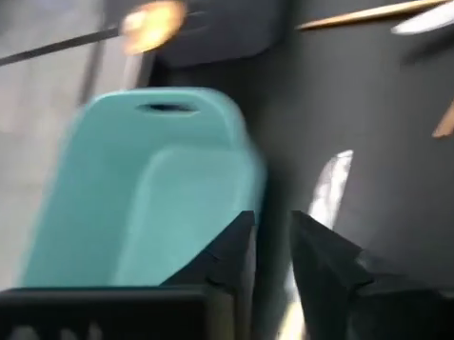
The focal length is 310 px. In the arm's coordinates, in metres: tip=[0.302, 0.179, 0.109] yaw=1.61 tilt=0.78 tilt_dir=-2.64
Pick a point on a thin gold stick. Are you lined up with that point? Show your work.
Thin gold stick: at (452, 120)
Spot straight below the gripper: (326, 250)
Error right in the picture ≈ 0.087 m
Error up in the picture ≈ 0.076 m
Picture right, in the arm's axes = (cos(yaw), sin(yaw)) = (cos(1.61), sin(1.61)) = (-0.039, 0.999)
Picture up, in the arm's axes = (-sin(yaw), cos(yaw)) = (-0.999, -0.039)
Move = error right × picture right + error up × picture up = 0.087 × (-0.039, 0.999) + 0.076 × (-0.999, -0.039) = (-0.079, 0.084) m
New position = tip + move = (0.302, 0.179) + (-0.079, 0.084) = (0.223, 0.263) m
Length of the move = √((-0.079)² + 0.084²) = 0.115 m
Lined up (within 0.02 m)? 0.115 ≥ 0.02, so no
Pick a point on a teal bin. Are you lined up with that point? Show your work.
Teal bin: at (158, 181)
Spot straight below the gripper: (326, 250)
Error right in the picture ≈ -0.137 m
Error up in the picture ≈ 0.062 m
Picture right, in the arm's axes = (cos(yaw), sin(yaw)) = (cos(1.61), sin(1.61)) = (-0.039, 0.999)
Picture up, in the arm's axes = (-sin(yaw), cos(yaw)) = (-0.999, -0.039)
Move = error right × picture right + error up × picture up = -0.137 × (-0.039, 0.999) + 0.062 × (-0.999, -0.039) = (-0.057, -0.139) m
New position = tip + move = (0.302, 0.179) + (-0.057, -0.139) = (0.245, 0.040) m
Length of the move = √((-0.057)² + (-0.139)²) = 0.150 m
Lined up (within 0.02 m)? 0.150 ≥ 0.02, so no
